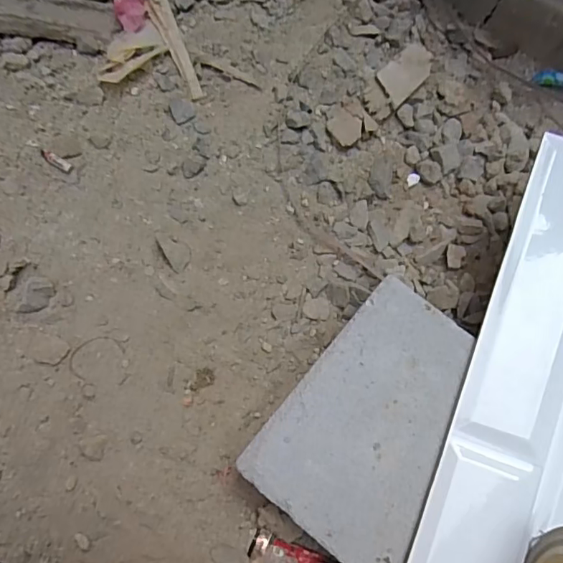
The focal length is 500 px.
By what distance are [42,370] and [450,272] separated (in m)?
0.39

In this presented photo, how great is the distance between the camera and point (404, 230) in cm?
48.8

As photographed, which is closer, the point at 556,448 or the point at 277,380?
the point at 556,448

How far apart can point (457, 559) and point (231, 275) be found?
0.30 meters

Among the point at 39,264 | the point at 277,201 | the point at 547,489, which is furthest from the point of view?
the point at 277,201

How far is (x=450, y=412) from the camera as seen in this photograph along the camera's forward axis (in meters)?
0.37

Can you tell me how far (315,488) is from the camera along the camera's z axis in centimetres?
36.9

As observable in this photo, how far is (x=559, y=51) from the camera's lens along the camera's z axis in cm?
52.6

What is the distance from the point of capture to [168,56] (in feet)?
1.75

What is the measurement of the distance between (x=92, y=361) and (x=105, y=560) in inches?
6.76

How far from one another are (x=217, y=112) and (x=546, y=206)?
31.7 cm

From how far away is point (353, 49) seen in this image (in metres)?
0.53

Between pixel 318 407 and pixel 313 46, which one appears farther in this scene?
pixel 313 46

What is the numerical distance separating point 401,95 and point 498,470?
1.201 feet

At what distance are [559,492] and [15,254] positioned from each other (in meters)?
0.48

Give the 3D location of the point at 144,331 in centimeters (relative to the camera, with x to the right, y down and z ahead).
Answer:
(-12.4, 4.6, 45.5)

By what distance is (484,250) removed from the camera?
49.4 cm

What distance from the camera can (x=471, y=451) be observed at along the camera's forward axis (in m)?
0.36

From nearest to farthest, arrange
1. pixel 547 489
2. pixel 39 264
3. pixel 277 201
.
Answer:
pixel 547 489 → pixel 39 264 → pixel 277 201

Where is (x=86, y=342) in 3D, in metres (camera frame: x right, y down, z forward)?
(-0.173, 0.055, 0.445)

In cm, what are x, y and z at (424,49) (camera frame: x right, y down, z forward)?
(14.8, -23.8, 52.6)

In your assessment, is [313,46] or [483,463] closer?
[483,463]

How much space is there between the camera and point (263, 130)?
506mm
